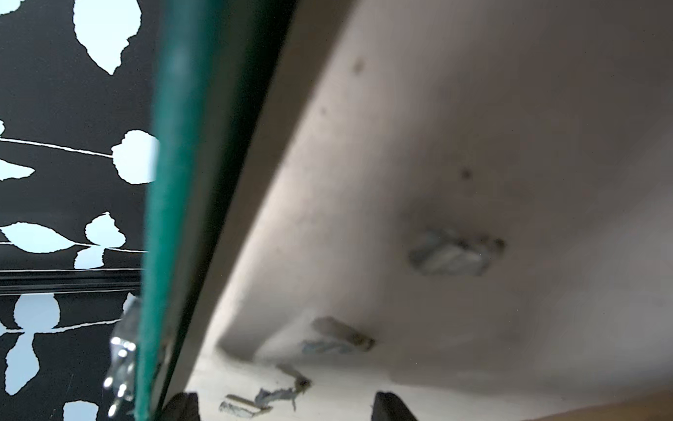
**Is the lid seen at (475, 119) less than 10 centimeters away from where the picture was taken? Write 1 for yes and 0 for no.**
1

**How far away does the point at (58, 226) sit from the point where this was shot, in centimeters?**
47.0

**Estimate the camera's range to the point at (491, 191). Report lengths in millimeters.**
53

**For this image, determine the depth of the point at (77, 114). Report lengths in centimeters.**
35.8

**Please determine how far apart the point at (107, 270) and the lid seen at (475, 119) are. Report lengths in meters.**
0.731

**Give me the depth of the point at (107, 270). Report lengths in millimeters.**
587

